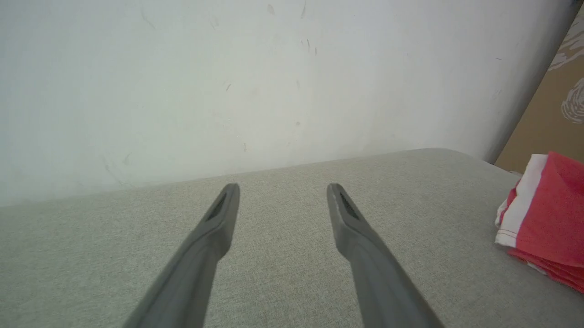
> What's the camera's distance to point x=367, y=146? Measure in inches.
Approximately 25.0 in.
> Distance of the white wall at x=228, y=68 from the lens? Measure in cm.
Approximately 40.9 cm.
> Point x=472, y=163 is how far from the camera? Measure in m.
Approximately 0.428 m.
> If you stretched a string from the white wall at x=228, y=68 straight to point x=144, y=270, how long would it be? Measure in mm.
Approximately 340 mm.
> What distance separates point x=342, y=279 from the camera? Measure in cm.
Approximately 19.6 cm.
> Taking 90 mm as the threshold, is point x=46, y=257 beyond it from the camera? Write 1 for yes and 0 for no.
1
